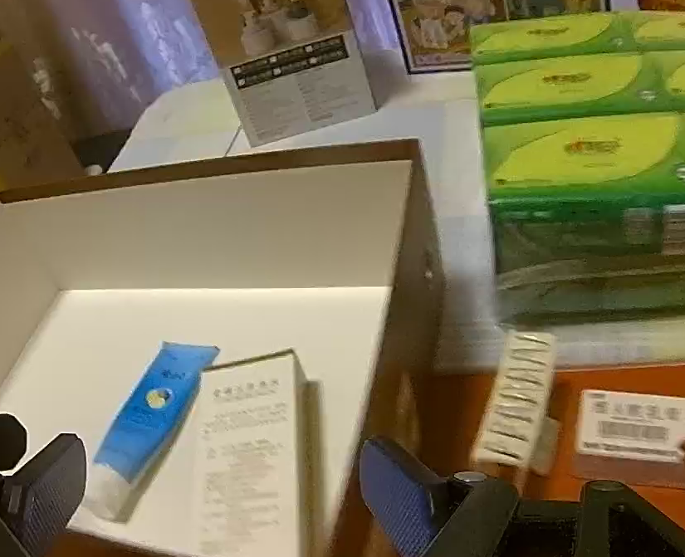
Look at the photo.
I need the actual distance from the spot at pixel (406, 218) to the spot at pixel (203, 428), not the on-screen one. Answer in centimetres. 16.0cm.
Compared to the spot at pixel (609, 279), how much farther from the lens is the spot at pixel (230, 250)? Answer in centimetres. 9.8cm.
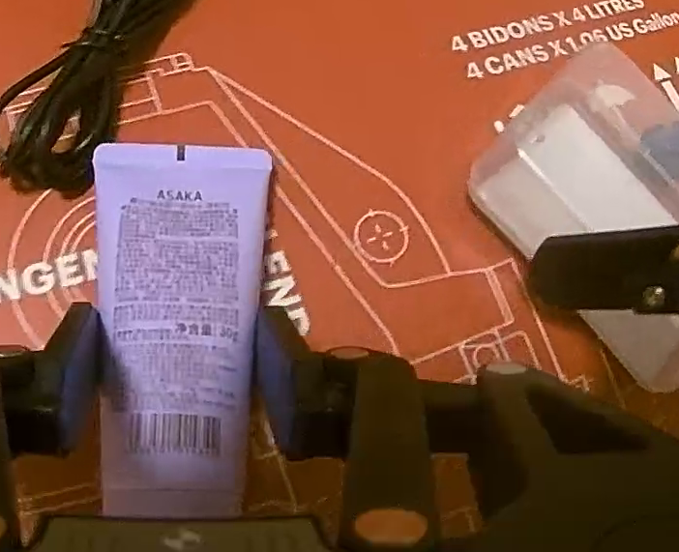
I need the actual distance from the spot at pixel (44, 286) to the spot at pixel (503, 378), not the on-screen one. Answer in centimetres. 12.1cm.
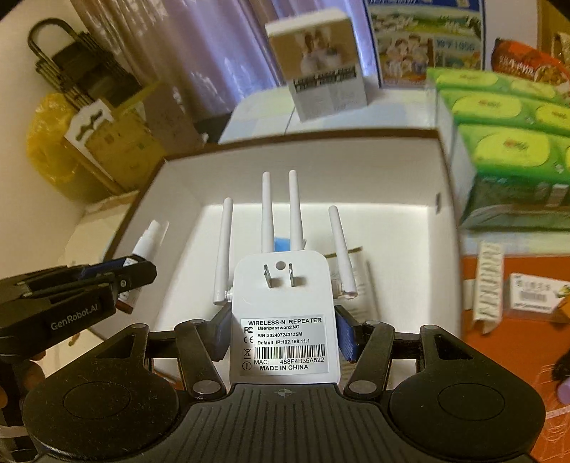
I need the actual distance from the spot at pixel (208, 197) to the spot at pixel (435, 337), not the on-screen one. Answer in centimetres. 37.3cm.
